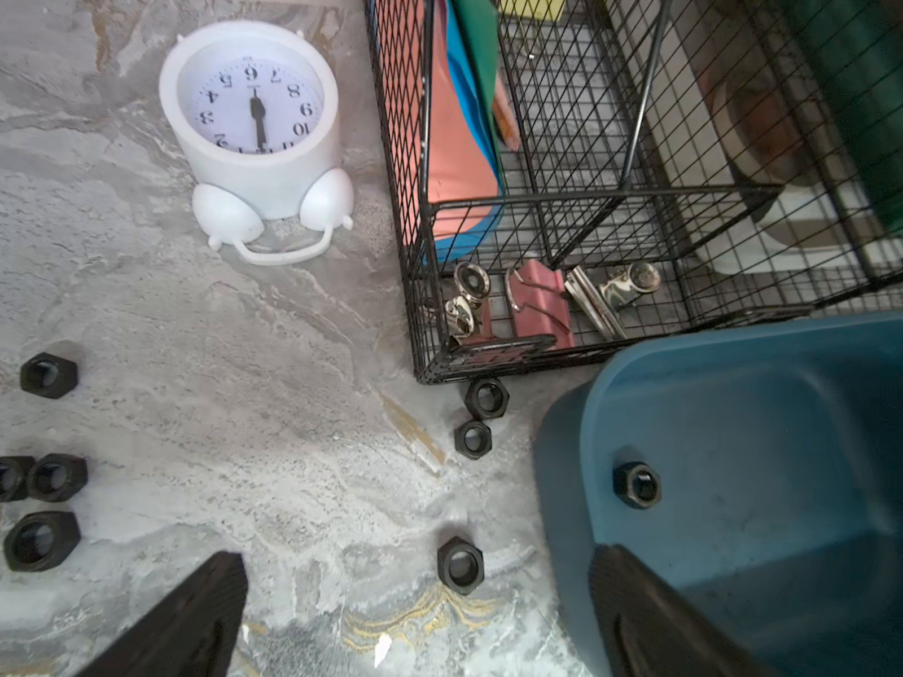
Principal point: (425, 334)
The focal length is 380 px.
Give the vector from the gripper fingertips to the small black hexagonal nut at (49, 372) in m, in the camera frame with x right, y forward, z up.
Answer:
[-0.174, 0.084, 0.039]
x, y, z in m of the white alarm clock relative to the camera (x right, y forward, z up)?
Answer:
[-0.089, 0.201, 0.129]
